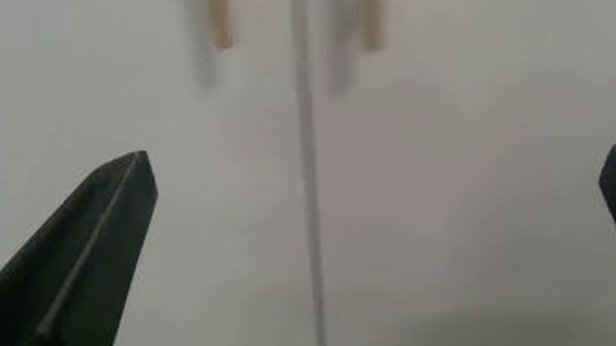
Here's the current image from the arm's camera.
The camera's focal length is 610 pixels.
Looking at the cabinet doors at (525, 95) and the spot at (332, 294), what sits nearer the lens is the cabinet doors at (525, 95).
When the spot at (213, 88) and the spot at (17, 179) are compared by camera distance, the farther is the spot at (17, 179).
In this photo, of the spot at (116, 77) and the spot at (425, 194), the one closer to the camera is the spot at (116, 77).
The camera is separated from the spot at (570, 13) by 12.5 in.
